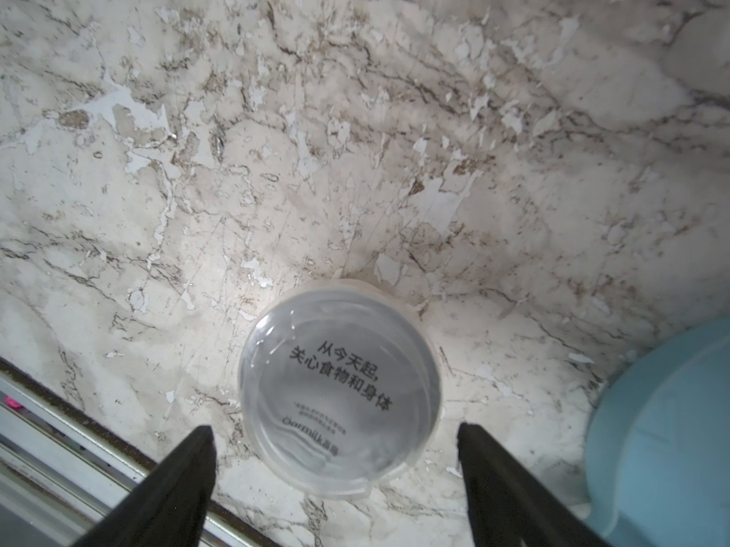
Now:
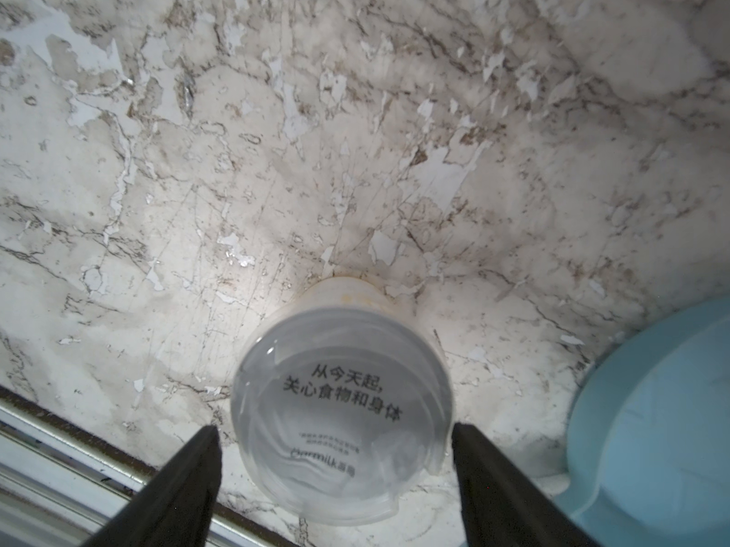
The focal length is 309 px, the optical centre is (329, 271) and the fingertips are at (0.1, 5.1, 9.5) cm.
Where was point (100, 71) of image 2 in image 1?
[151, 129]
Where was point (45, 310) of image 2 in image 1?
[96, 327]
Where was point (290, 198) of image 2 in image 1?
[303, 226]
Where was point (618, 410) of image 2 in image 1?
[630, 426]
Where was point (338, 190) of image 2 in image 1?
[345, 218]
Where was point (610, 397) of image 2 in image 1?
[623, 414]
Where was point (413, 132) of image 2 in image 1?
[410, 166]
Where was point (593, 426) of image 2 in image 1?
[607, 445]
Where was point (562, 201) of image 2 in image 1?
[556, 222]
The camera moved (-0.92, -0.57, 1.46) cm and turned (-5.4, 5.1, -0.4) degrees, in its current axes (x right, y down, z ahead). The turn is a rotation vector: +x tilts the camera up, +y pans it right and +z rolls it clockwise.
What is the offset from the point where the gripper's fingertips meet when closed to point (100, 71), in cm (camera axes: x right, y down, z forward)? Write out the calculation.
Match in image 1: (151, 129)
Lens distortion: small
Without the rotation = (151, 129) rotated by (5.4, -5.1, 0.4) degrees = (103, 80)
Shift in y = 80 - 71 = 9 px, too small to triangulate
Estimated depth: about 12.6 cm
Right of the camera: about -9.4 cm
Down from the camera: about -7.7 cm
From the fingertips = (right, down, depth) - fingertips = (-9.4, -7.7, 12.6) - (0.1, 5.1, 9.5) = (-9.5, -12.8, 3.1) cm
Between the fingers? no
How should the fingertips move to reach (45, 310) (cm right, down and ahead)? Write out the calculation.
Match in image 1: (96, 327)
Lens distortion: small, but non-square pixels can throw off triangulation
Estimated depth: about 15.9 cm
Right of the camera = (x - centre x) * depth / focal length = (45 - 329) * 15.9 / 309 = -14.6 cm
Down from the camera = (y - centre y) * depth / focal length = (310 - 271) * 15.9 / 309 = 2.0 cm
From the fingertips = (right, down, depth) - fingertips = (-14.6, 2.0, 15.9) - (0.1, 5.1, 9.5) = (-14.7, -3.1, 6.4) cm
Between the fingers? no
